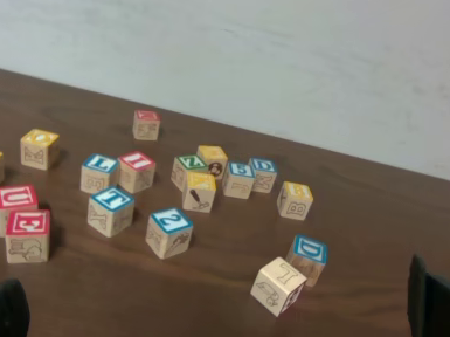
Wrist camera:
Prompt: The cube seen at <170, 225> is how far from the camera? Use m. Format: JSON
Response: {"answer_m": 0.333}

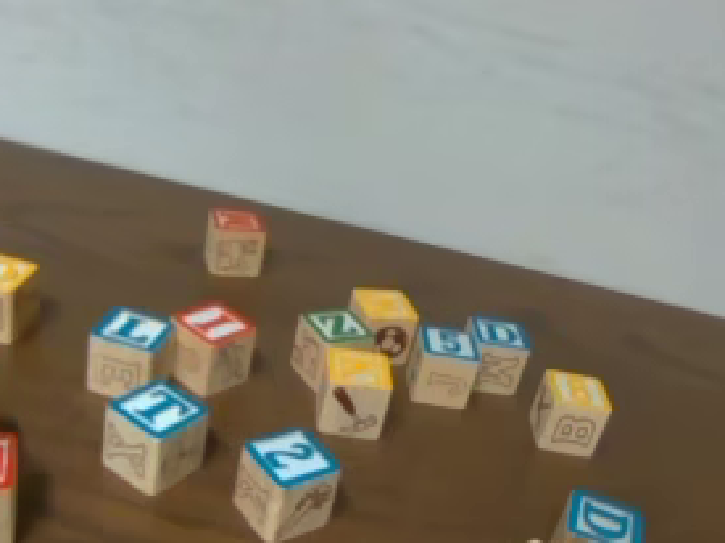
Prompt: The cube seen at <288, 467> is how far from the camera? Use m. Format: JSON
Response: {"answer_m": 0.333}

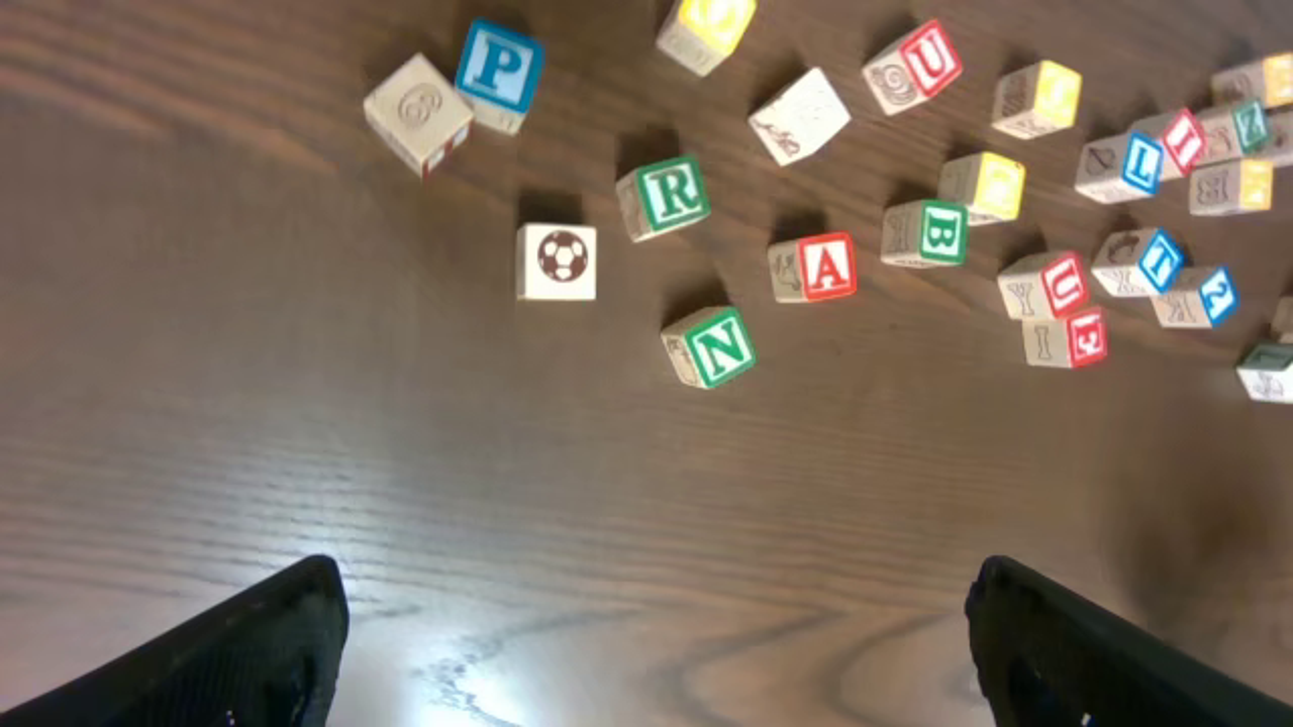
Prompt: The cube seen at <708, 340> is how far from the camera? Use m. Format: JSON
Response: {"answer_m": 0.298}

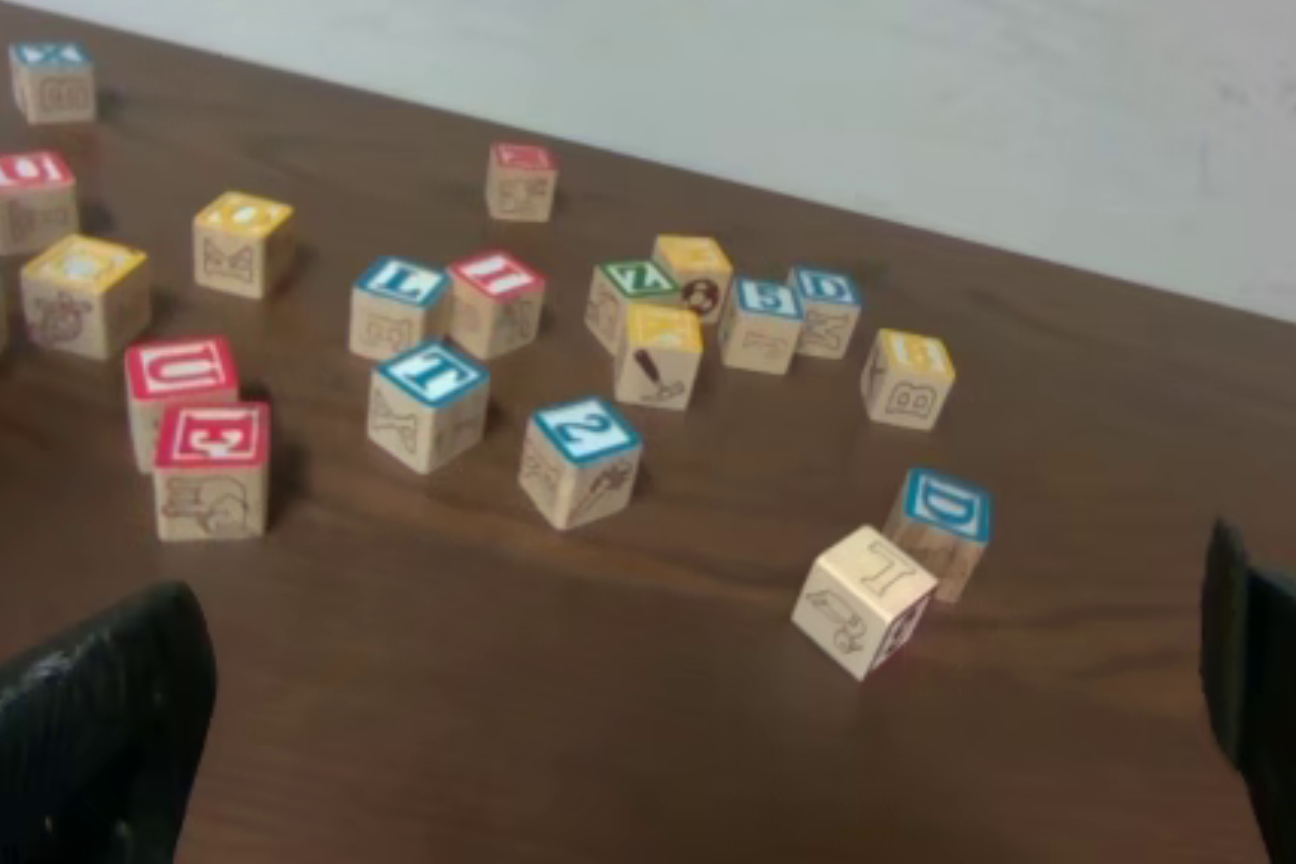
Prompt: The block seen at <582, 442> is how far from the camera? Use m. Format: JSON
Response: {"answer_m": 0.333}

